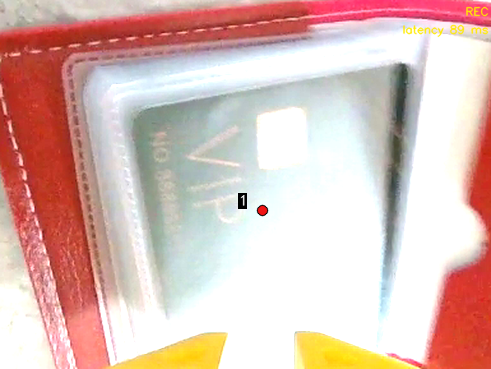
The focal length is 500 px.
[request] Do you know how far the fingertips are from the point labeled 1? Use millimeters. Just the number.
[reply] 28
